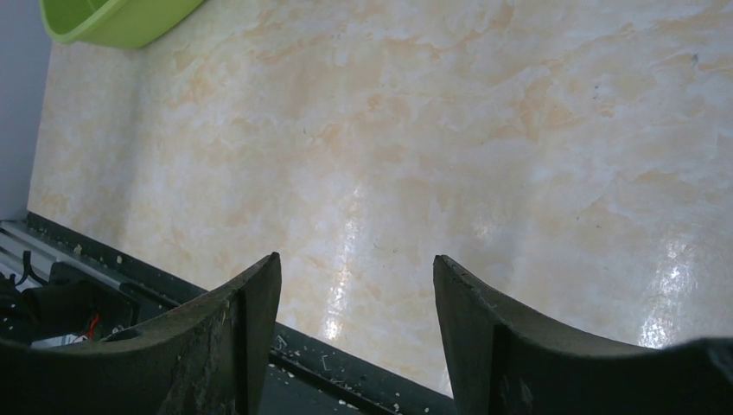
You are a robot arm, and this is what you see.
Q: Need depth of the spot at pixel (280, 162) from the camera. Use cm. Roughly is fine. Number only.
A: 35
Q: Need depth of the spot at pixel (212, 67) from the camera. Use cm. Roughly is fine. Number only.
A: 40
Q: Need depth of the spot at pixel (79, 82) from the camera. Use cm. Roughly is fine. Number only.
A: 53
